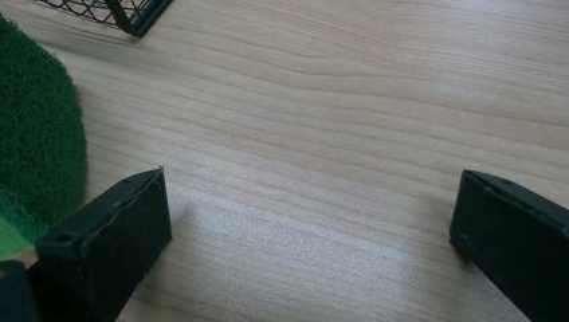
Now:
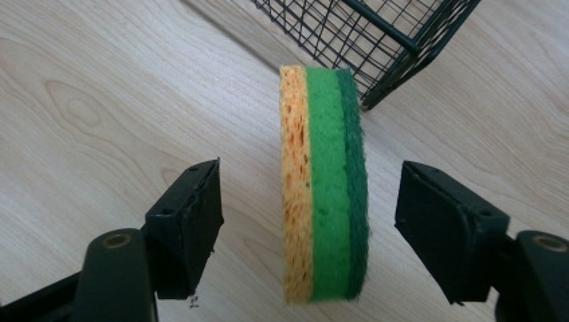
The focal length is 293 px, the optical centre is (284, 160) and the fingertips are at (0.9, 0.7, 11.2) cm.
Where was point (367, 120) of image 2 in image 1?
[138, 50]
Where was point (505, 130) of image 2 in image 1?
[326, 13]
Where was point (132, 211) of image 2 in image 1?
out of view
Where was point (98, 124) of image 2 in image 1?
out of view
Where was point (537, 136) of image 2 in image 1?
[366, 8]
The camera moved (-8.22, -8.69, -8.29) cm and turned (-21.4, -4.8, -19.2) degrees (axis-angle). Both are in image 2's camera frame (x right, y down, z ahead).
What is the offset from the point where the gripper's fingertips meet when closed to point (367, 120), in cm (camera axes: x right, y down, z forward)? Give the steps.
In image 1: (138, 50)
Lens distortion: small
Corrected for the turn = (138, 50) rotated by (21.4, 4.8, 19.2) degrees = (206, -148)
Parallax in y = -148 - 120 = -268 px
Pixels from centre = -148 - 160 = -308 px
Depth = (focal length · move down - pixels from centre · move ahead) / parallax = (293 · (-8.69) - (-308) · (-8.29)) / (-268) = (-2546.17 - 2553.32) / (-268) = -5099.49 / (-268) = 19.0 cm
Right of the camera = (x - centre x) · depth / focal length = (367 - 284) · 19.0 / 293 = 5.4 cm
Down from the camera = (y - centre y) · depth / focal length = (120 - 160) · 19.0 / 293 = -2.6 cm
Offset = (right, down, depth) - fingertips = (5.4, -2.6, 19.0) - (0.9, 0.7, 11.2) = (4.5, -3.3, 7.8) cm
Between the fingers? no
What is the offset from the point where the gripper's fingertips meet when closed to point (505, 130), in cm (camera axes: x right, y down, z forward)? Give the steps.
In image 1: (326, 13)
Lens distortion: small
Corrected for the turn = (326, 13) rotated by (21.4, 4.8, 19.2) degrees = (454, -132)
Parallax in y = -132 - 130 = -262 px
Pixels from centre = -132 - 160 = -292 px
Depth = (focal length · move down - pixels from centre · move ahead) / parallax = (293 · (-8.69) - (-292) · (-8.29)) / (-262) = (-2546.17 - 2420.68) / (-262) = -4966.85 / (-262) = 19.0 cm
Right of the camera ≈ 14.5 cm
Down from the camera ≈ -2.0 cm
Offset = (right, down, depth) - fingertips = (14.5, -2.0, 19.0) - (0.9, 0.7, 11.2) = (13.6, -2.7, 7.8) cm
Between the fingers? no
